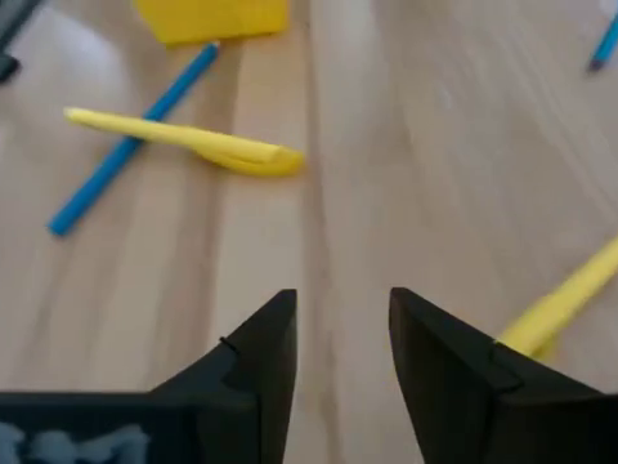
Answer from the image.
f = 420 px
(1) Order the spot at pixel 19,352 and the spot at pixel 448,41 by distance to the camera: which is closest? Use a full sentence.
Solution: Checking the spot at pixel 19,352 against the spot at pixel 448,41, the one with less depth is the spot at pixel 19,352.
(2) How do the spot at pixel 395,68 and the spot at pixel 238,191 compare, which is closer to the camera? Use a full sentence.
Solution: From the camera's viewpoint, the closer of the spot at pixel 395,68 and the spot at pixel 238,191 is the spot at pixel 238,191.
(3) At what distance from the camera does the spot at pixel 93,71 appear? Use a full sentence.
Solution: The spot at pixel 93,71 has a depth from the camera of 27.8cm.
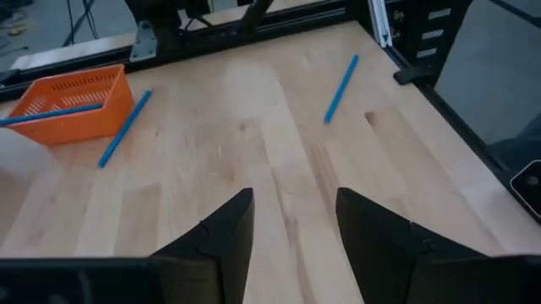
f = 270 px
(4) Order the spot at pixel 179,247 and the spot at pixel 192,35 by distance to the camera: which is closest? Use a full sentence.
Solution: Checking the spot at pixel 179,247 against the spot at pixel 192,35, the one with less depth is the spot at pixel 179,247.
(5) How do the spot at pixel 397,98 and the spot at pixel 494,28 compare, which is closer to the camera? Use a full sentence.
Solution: From the camera's viewpoint, the closer of the spot at pixel 397,98 and the spot at pixel 494,28 is the spot at pixel 397,98.
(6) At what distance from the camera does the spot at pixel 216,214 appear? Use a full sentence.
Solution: The spot at pixel 216,214 has a depth from the camera of 8.1cm.
